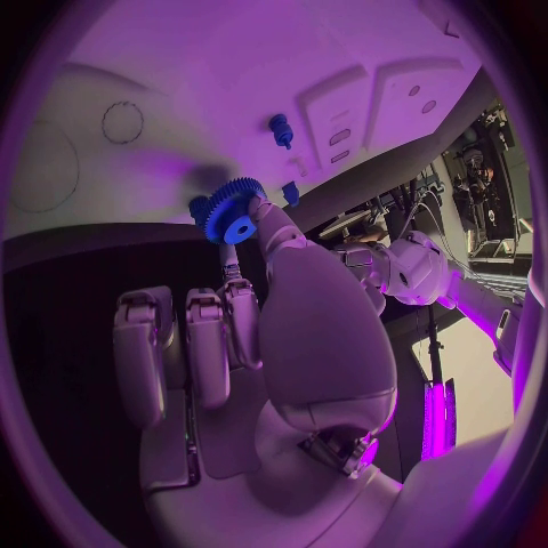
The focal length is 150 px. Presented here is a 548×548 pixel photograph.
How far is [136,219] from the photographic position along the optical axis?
0.366 ft

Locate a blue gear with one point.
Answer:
[235, 211]

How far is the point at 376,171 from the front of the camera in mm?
249

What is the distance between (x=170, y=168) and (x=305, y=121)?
10.7 cm

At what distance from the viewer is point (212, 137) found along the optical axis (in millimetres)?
85

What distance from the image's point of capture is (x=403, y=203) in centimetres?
54.8

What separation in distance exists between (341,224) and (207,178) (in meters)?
1.614

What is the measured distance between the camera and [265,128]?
0.315 ft

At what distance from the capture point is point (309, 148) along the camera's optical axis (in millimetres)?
135

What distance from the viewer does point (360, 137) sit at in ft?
0.413

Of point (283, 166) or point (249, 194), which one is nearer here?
point (249, 194)

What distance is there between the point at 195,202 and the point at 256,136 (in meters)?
0.078

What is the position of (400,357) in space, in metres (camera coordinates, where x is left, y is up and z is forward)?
(-1.930, -0.997, 1.665)

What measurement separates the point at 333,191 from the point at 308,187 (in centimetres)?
10.0

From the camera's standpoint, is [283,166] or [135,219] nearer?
[135,219]

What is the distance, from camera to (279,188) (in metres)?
0.197

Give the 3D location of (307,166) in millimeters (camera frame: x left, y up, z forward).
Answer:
(-46, 105, 166)

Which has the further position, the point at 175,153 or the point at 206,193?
the point at 206,193
